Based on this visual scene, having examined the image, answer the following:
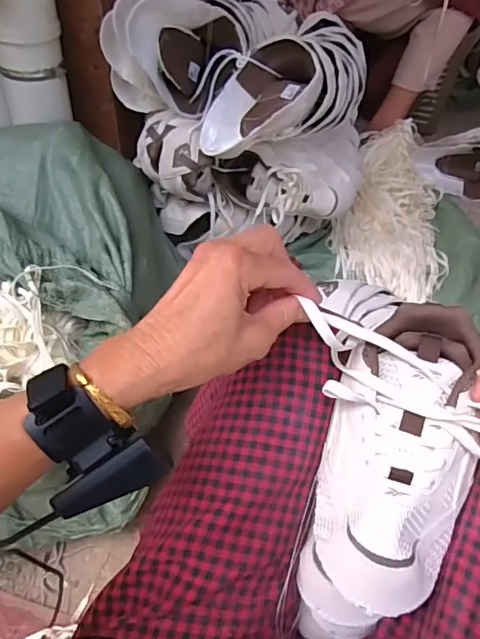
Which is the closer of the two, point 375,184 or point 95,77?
point 95,77

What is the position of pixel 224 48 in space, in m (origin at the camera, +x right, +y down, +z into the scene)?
(-0.025, -0.445, 0.790)

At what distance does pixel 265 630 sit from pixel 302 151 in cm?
74.4

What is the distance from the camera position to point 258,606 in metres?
0.33

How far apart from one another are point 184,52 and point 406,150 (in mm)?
646

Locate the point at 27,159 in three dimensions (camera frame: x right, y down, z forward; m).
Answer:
(-0.353, -0.266, 0.799)

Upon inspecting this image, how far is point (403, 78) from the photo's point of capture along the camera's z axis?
1.21 m

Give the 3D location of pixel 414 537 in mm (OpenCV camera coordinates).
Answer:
(117, 146, 323)

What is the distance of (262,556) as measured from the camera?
13.41 inches

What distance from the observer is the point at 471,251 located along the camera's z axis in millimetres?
977

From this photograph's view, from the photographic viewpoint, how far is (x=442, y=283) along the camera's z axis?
0.97 m

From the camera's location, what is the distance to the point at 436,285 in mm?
967

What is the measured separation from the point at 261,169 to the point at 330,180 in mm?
130

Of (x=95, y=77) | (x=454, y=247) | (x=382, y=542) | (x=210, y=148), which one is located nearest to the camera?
(x=382, y=542)

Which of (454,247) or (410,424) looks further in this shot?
(454,247)

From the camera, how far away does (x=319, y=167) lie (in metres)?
0.86

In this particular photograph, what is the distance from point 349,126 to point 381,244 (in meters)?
0.26

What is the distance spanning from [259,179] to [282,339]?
0.51 m

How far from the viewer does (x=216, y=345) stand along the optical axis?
0.28 m

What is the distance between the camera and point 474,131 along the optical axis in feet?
3.85

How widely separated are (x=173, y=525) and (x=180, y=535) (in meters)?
0.01

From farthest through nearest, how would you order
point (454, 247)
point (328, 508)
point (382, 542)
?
point (454, 247) > point (328, 508) > point (382, 542)

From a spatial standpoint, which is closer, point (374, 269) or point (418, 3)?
point (374, 269)
